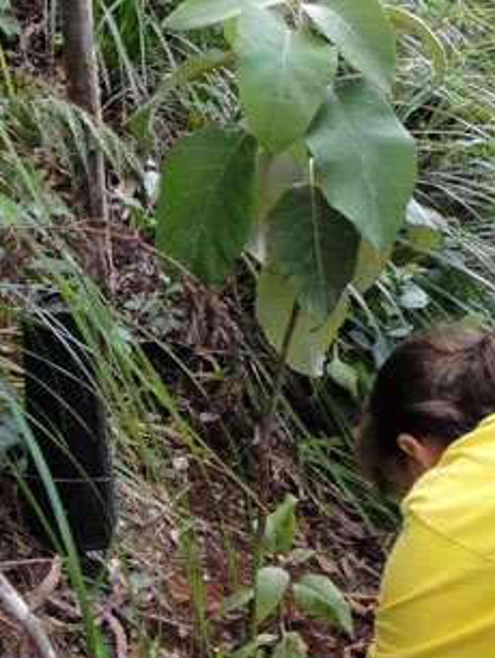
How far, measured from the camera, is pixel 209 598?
2.17 m

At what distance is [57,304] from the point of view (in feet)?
5.92

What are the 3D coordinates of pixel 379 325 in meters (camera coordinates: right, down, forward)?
(0.33, -0.01, 2.71)

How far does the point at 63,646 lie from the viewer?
1.74m

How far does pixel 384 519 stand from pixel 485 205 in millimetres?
1044

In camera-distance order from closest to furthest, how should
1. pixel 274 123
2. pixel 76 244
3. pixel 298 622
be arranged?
pixel 274 123
pixel 76 244
pixel 298 622

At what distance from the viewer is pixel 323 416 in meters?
2.76

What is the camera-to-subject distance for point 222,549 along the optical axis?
7.52 feet

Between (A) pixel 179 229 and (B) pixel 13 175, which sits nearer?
(A) pixel 179 229

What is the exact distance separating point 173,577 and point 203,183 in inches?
34.0

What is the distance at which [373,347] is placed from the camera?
2.70 m

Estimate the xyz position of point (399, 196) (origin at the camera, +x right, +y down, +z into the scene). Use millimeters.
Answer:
(220, -192, 1564)

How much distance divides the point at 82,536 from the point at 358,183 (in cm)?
81

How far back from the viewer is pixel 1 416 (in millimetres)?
1895

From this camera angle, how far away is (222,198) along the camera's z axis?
1683 millimetres

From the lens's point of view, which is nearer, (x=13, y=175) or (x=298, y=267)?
(x=298, y=267)

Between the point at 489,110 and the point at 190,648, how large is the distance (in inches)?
78.4

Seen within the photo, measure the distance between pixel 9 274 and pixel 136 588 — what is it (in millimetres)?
601

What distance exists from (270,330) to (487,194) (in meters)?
1.55

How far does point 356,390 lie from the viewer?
2604 millimetres

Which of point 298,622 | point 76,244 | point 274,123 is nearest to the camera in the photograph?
point 274,123

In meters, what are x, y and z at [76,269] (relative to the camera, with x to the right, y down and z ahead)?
(-0.25, -0.09, 1.62)

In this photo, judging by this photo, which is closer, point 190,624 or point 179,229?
point 179,229
